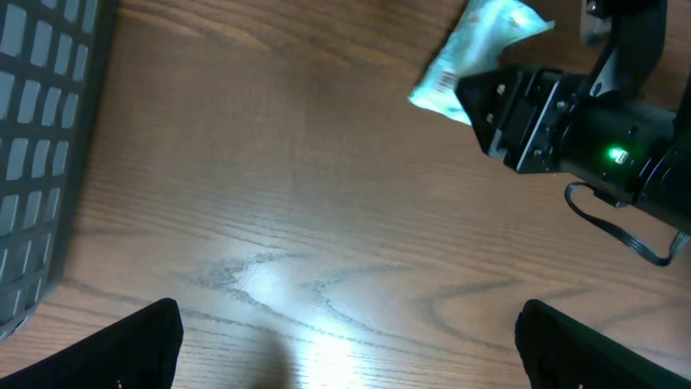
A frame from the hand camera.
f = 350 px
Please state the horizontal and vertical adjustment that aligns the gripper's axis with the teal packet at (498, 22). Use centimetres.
right 12.6cm, up 7.4cm
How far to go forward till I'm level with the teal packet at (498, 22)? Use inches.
10.1in
